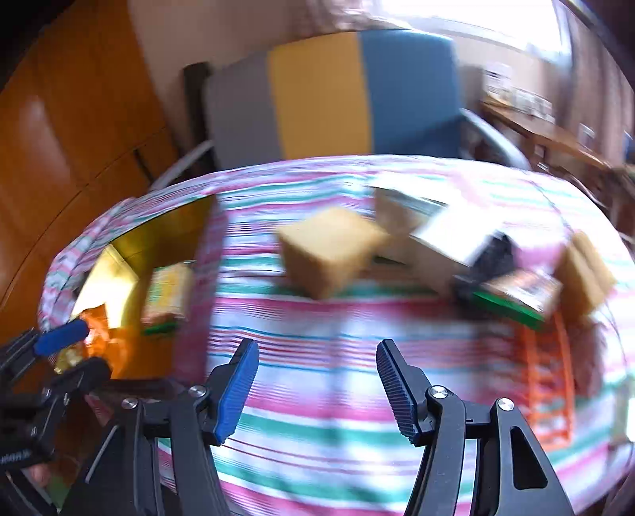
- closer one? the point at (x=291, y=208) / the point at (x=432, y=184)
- the point at (x=432, y=184)
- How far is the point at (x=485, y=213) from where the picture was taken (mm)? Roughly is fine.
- 200 millimeters
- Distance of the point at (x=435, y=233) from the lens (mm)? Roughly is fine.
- 193 millimeters
